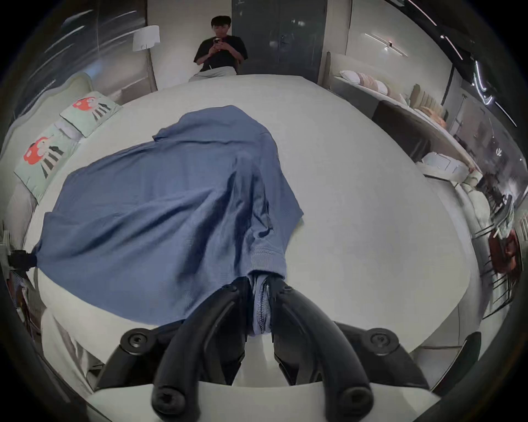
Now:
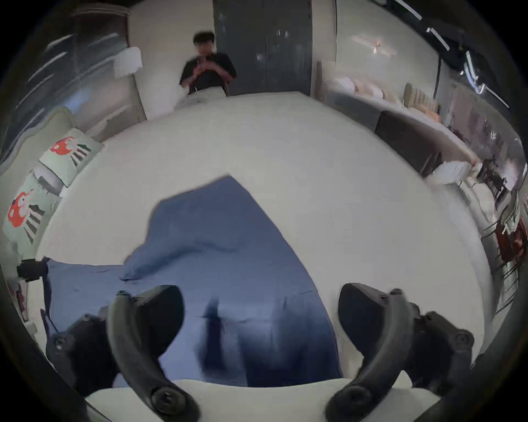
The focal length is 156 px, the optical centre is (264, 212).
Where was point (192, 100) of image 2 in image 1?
[205, 75]
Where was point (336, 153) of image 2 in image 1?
[311, 105]
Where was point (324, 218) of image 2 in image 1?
[290, 122]
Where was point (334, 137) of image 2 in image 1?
[315, 99]
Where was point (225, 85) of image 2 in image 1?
[237, 65]
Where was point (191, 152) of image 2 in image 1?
[210, 99]
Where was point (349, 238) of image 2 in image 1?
[304, 130]
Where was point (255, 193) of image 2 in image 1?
[250, 112]
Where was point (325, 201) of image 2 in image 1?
[293, 118]
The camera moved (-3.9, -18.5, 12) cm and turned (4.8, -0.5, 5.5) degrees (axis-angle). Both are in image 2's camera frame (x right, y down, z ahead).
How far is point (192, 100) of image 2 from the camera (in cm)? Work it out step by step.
Same point in image 1: (205, 75)
Lens distortion: too large to triangulate
Depth ≈ 98.4 cm
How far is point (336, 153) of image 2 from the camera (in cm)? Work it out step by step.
Same point in image 1: (311, 105)
Lens distortion: too large to triangulate
Depth ≈ 31.2 cm
